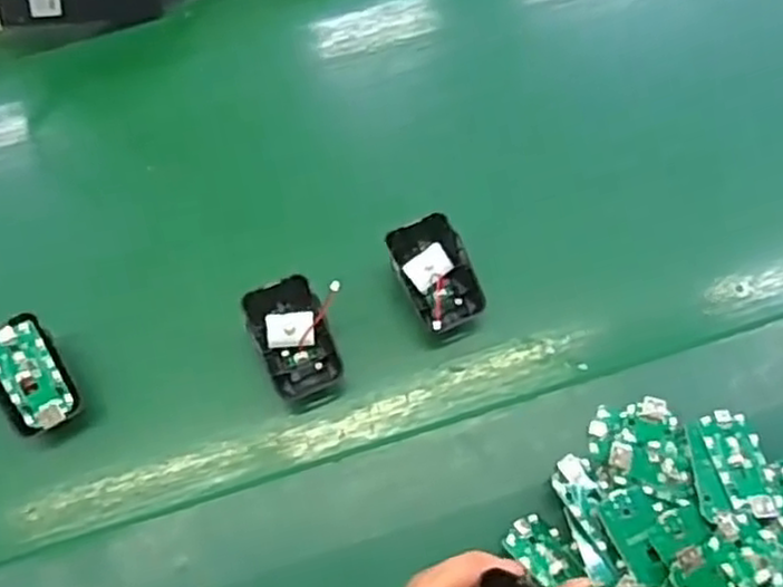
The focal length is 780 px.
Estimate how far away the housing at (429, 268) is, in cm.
48.4
